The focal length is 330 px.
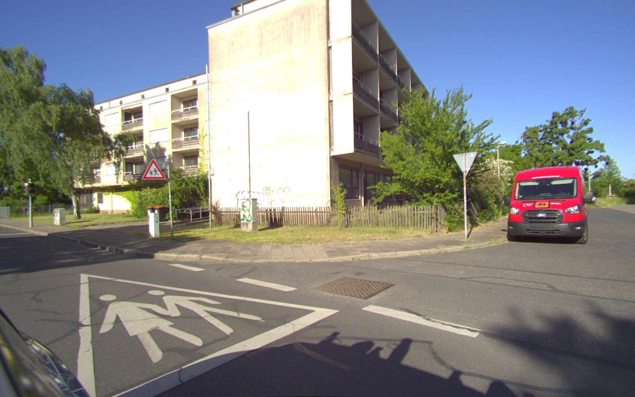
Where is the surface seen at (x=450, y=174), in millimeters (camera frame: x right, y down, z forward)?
(4978, -803, 11931)

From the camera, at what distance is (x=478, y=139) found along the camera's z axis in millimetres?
11667

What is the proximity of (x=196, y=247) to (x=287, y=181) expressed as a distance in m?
8.23

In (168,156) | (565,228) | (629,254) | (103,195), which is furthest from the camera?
(103,195)

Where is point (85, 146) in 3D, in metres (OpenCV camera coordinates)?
(-16.20, -3.56, 23.50)

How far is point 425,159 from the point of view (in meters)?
13.0

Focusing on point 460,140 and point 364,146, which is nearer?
point 460,140

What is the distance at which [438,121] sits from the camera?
37.9ft

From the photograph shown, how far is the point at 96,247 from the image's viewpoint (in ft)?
40.4

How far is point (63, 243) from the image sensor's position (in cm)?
1403

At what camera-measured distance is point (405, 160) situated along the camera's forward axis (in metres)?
13.3

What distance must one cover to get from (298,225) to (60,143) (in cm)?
2094

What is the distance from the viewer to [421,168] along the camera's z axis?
13134 millimetres

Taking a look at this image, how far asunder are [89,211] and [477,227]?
44016 millimetres

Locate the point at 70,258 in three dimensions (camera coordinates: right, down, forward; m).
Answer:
(-6.88, 1.70, 9.38)

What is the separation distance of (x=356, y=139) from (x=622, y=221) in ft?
46.7

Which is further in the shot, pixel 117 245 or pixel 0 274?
pixel 117 245

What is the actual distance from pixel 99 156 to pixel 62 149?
2233 millimetres

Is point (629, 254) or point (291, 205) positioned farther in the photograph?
point (291, 205)

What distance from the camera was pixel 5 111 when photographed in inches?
979

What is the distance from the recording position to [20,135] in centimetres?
2137

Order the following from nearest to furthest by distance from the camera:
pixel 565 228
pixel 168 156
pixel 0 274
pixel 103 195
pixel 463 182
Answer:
pixel 0 274
pixel 565 228
pixel 463 182
pixel 168 156
pixel 103 195

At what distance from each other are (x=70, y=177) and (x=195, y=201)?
29.9ft
